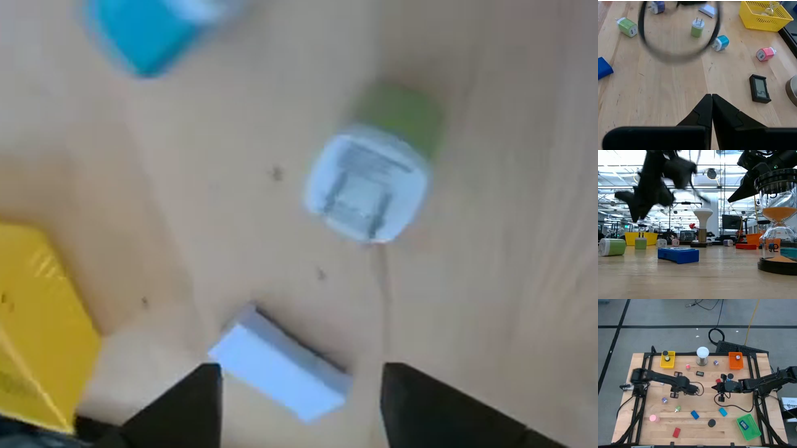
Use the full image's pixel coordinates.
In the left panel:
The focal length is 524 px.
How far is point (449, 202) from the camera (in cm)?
17.6
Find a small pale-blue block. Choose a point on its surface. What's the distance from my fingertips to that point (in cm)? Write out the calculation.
Where the fingertips would meet: pixel (299, 381), depth ≈ 11.0 cm
Small pale-blue block: pixel (281, 366), depth ≈ 25.6 cm
Ahead = object depth - fingertip depth = 25.6 - 11.0 = 14.6 cm
Right of the fingertips ≈ 0.5 cm
Down from the fingertips ≈ 1.8 cm
Total distance = √(ahead² + right² + down²) = √(14.6² + 0.5² + 1.8²) = 14.7 cm
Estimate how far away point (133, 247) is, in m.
0.27
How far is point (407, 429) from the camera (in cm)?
9.3
